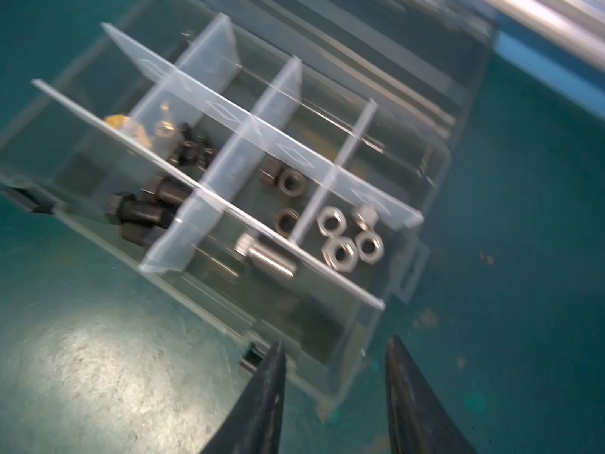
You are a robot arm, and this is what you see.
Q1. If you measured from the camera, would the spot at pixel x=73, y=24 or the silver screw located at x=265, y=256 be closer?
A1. the silver screw located at x=265, y=256

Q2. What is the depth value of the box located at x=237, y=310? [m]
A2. 0.219 m

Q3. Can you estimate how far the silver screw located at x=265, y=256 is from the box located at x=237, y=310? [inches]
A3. 1.9 in

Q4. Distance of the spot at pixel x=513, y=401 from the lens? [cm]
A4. 20.1 cm

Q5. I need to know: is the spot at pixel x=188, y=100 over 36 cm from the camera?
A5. nope

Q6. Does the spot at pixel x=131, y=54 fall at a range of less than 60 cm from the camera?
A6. yep

